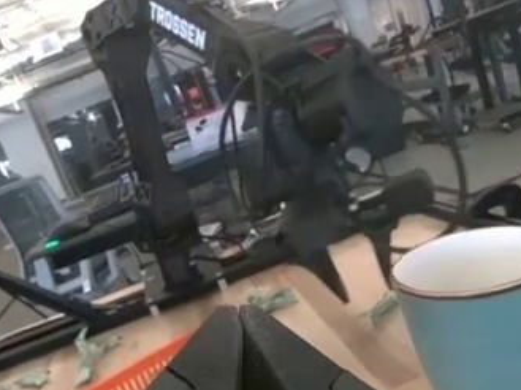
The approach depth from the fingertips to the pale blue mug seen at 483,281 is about 0.154 m.
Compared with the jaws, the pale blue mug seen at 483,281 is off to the right.
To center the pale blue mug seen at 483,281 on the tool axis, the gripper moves 0.147 m right and 0.064 m down.
